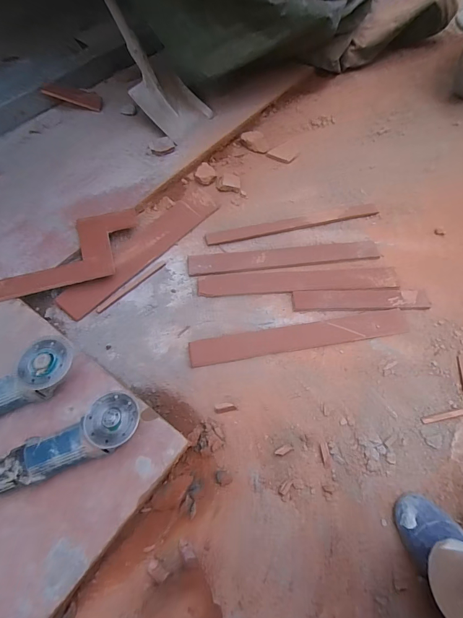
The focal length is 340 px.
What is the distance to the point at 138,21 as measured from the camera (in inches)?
41.32

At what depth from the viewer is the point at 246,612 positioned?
53.9cm

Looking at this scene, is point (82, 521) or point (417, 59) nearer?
point (82, 521)

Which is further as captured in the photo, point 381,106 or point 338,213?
point 381,106

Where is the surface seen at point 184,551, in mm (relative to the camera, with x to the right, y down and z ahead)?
(-75, 391, 555)

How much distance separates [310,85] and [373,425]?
1.35 meters

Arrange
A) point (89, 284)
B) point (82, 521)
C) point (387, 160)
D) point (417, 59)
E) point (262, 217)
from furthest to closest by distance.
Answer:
point (417, 59) > point (387, 160) > point (262, 217) > point (89, 284) > point (82, 521)

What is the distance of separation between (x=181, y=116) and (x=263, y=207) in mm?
460

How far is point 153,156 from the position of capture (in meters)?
1.06

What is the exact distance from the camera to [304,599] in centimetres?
54.6

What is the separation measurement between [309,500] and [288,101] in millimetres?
1358

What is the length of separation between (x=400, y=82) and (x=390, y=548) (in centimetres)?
162.0

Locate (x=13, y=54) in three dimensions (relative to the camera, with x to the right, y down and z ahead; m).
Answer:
(-0.881, -1.029, 1.394)

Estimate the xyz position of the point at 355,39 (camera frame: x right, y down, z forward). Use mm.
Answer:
(494, -1073, 1370)

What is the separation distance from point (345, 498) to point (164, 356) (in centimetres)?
44.4

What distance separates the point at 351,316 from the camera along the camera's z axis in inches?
31.99

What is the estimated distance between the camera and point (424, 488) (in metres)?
0.62

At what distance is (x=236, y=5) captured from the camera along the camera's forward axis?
3.101 feet

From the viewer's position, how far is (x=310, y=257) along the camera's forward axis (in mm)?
897

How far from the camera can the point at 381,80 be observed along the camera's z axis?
56.06 inches

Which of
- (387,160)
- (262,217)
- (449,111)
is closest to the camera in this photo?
(262,217)

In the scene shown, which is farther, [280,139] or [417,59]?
[417,59]

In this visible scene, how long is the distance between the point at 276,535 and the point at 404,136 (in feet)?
4.24
